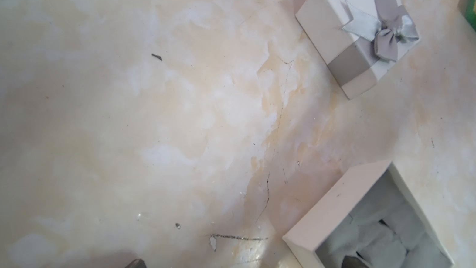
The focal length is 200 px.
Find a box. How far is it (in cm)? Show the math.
Position in the image: (334, 2)
Opposite edges: (319, 53), (399, 1)
Size in the image = sqrt((399 - 319)^2 + (53 - 1)^2) = 95 px
Actual size ≈ 7.1 cm
Distance from the camera = focal length * actual size / size in the image = 200 * 7.1 / 95 = 14.9 cm
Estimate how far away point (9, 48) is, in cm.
9.6
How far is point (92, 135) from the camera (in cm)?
10.2
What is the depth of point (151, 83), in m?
0.115
